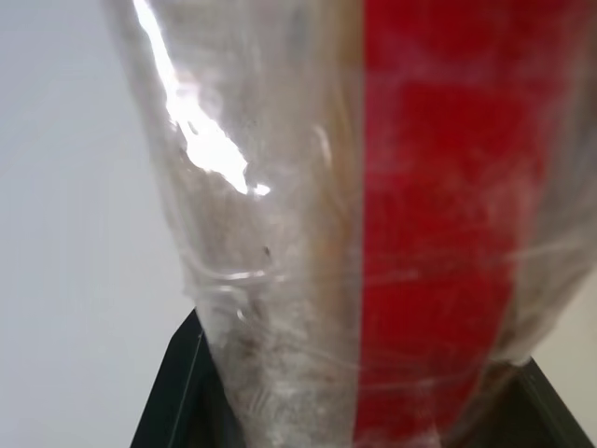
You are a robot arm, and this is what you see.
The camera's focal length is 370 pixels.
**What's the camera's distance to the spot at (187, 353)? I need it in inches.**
2.6 in or so.

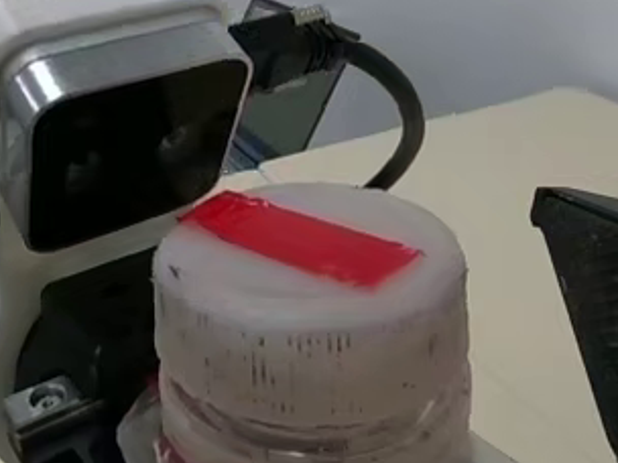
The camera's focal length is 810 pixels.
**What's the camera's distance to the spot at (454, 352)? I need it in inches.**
3.5 in or so.

